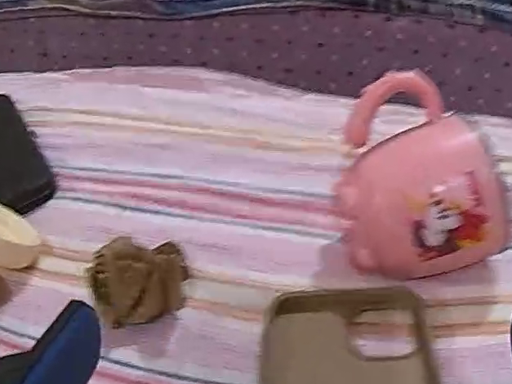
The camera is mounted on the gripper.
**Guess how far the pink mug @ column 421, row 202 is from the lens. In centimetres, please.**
22.4

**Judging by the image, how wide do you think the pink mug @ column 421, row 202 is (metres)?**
0.076

